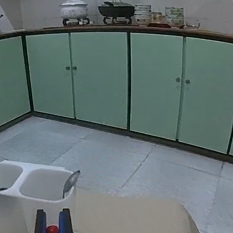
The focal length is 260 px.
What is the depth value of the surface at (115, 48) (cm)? 169.3 centimetres.
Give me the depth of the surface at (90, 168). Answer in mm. 1477 millimetres.
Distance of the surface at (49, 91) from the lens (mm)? 2094 millimetres.
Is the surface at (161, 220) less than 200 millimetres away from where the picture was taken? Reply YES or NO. NO.
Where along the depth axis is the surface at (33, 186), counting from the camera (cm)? 34.7 centimetres.
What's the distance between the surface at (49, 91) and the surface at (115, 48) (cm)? 73.1 centimetres.
